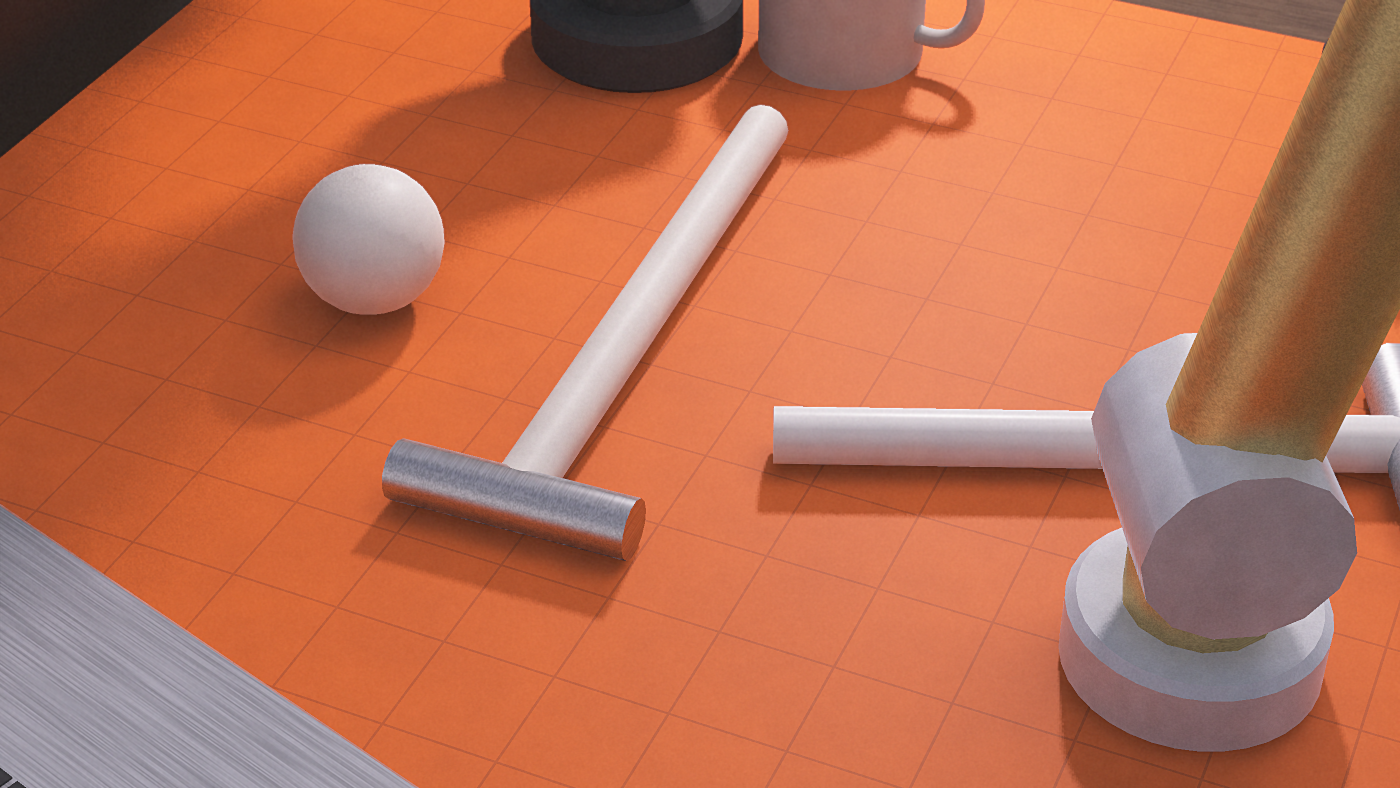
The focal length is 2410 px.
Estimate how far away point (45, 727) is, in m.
0.92
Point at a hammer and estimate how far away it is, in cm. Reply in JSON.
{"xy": [592, 382], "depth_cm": 106.3}
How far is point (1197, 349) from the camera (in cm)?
86.4
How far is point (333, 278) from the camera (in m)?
1.10
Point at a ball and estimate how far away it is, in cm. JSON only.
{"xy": [368, 239], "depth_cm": 109.5}
